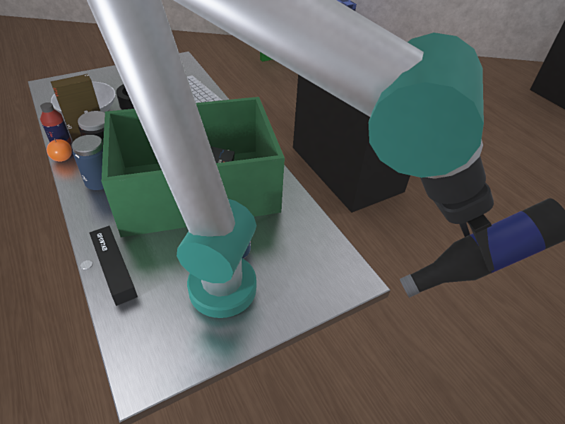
Pick the farther one: pixel (x=340, y=51) or pixel (x=354, y=178).
Pixel (x=354, y=178).
Report the depth value at the jar at (x=89, y=160).
The depth is 101 cm.
Report the point-to-point distance between the box at (x=113, y=266) and the jar at (x=89, y=160).
About 29 cm apart.
Which sits in front relative to the camera, the bottle at (x=503, y=245) or the box at (x=113, y=266)?
I'd say the bottle.
Nearer to camera: pixel (x=10, y=214), or pixel (x=82, y=308)?
Closer: pixel (x=82, y=308)
Give me the depth of pixel (x=128, y=121).
That's 105 cm.
does pixel (x=344, y=291) sit further than 50 cm away from the lens
Yes
